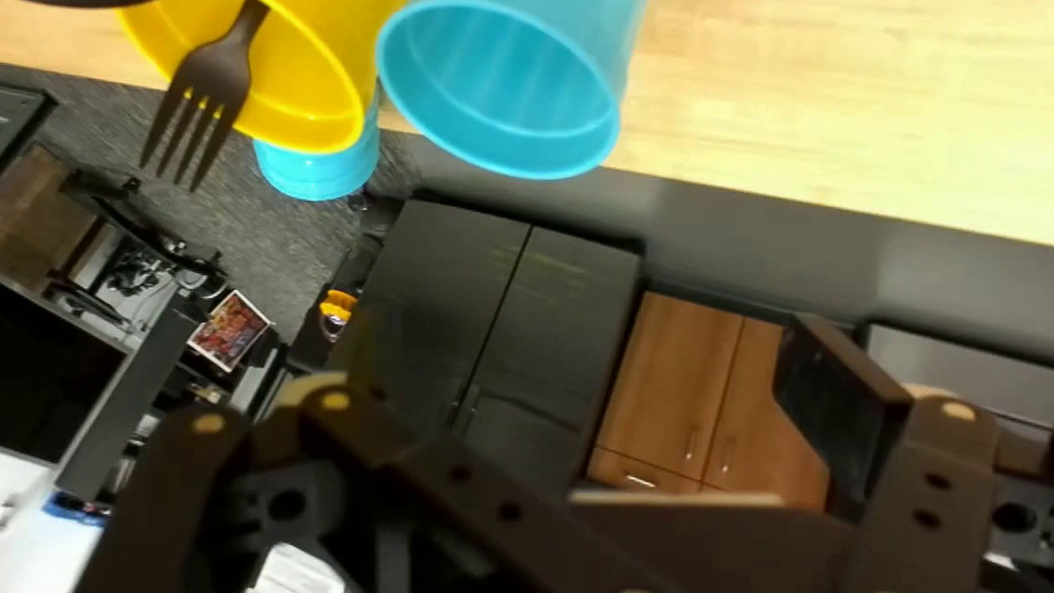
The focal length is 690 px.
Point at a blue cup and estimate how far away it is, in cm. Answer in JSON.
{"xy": [508, 41], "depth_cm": 24.9}
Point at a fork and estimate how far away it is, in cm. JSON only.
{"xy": [212, 77], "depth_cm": 24.8}
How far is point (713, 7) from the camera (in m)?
0.29
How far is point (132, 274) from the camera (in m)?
4.04
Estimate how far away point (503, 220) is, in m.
2.47
